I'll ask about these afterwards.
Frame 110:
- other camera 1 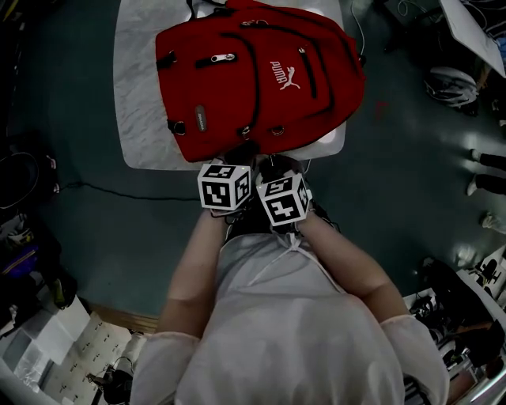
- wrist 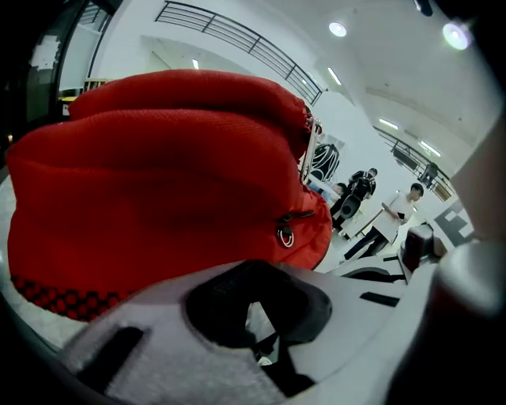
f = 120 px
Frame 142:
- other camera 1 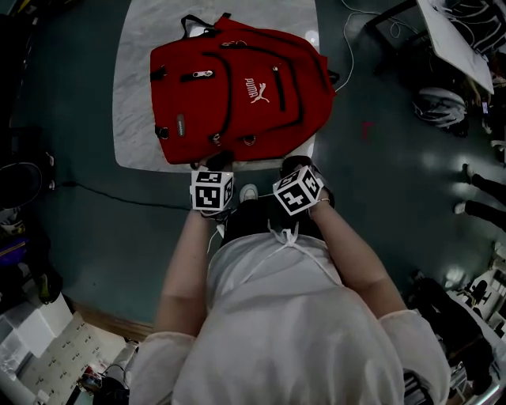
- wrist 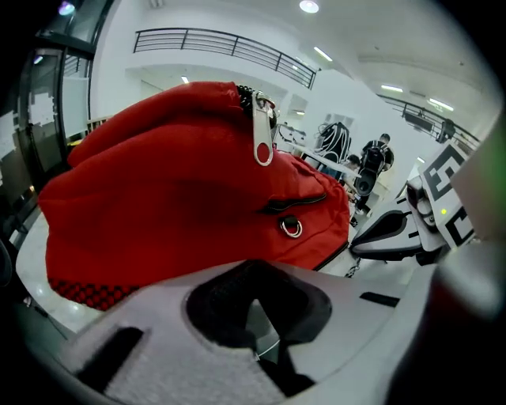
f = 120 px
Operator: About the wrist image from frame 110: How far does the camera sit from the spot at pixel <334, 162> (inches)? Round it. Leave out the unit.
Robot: 44
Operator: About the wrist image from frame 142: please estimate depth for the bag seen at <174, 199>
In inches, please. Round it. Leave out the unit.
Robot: 3
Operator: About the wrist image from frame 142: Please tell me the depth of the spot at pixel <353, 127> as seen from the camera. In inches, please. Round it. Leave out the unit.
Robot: 87
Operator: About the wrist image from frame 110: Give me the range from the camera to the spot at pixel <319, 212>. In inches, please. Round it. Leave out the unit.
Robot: 10
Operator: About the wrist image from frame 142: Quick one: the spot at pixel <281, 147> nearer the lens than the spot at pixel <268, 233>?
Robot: No.
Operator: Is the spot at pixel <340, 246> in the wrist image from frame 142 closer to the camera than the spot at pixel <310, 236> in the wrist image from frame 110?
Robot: Yes.
